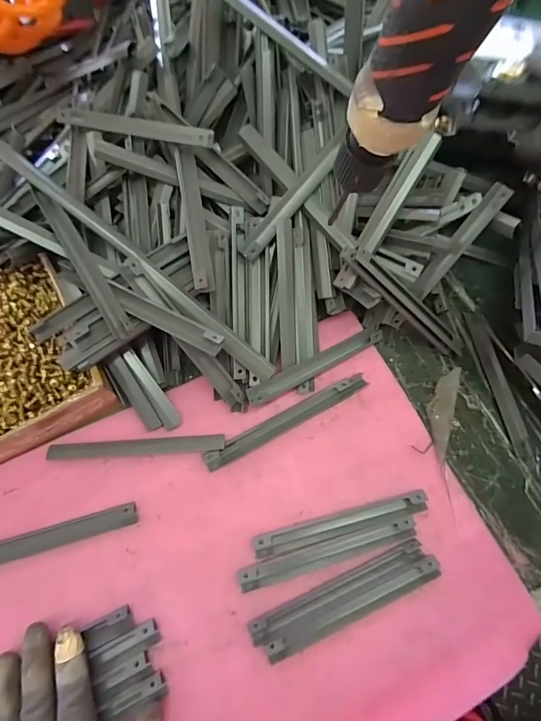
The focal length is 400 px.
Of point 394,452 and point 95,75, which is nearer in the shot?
point 394,452

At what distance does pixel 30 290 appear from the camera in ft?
1.185

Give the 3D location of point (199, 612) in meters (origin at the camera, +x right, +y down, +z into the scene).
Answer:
(-0.055, 0.194, 0.306)

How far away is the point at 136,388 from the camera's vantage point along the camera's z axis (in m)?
0.345

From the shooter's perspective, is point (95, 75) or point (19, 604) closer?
point (19, 604)

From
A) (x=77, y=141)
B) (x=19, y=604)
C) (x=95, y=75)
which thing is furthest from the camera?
(x=95, y=75)

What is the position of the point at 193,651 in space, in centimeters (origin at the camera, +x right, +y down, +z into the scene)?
(-5.8, 21.7, 29.7)

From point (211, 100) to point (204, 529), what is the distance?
0.383 metres

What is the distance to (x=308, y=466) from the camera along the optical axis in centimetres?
34.6

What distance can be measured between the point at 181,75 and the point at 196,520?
410 millimetres

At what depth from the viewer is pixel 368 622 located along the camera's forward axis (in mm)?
303

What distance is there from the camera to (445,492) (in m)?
0.340

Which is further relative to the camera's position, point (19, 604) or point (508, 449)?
point (508, 449)

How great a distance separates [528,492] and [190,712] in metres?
0.319

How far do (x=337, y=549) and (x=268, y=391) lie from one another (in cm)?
14.3

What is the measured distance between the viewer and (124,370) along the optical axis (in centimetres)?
34.4

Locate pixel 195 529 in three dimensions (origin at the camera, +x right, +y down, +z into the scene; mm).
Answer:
(-61, 137, 324)

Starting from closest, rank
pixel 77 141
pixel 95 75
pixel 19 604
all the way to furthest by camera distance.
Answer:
pixel 19 604
pixel 77 141
pixel 95 75

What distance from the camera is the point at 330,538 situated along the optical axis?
332 millimetres

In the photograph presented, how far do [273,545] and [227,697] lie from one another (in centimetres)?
10.5

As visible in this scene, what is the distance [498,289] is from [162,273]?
341 millimetres

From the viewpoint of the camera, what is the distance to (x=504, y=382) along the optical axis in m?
0.378

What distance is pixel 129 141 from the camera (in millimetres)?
346
